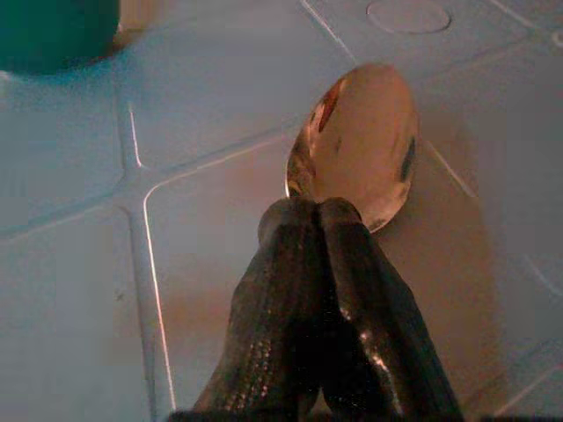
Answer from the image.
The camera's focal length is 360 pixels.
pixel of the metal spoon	(355, 146)
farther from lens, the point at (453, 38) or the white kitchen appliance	no white kitchen appliance visible
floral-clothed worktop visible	no
